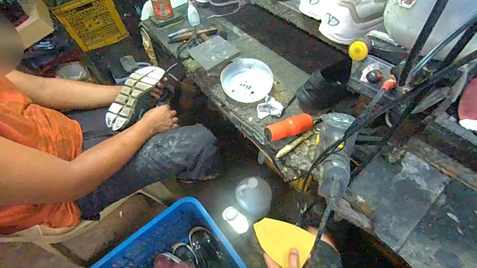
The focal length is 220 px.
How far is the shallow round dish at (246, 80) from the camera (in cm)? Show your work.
Opposite edges: (220, 79), (273, 80)
Actual size ≈ 16.3 cm
Apparent size = sqrt((273 - 220)^2 + (80 - 79)^2) = 53 px
Distance from the camera = focal length * actual size / apparent size = 220 * 16.3 / 53 = 67.7 cm
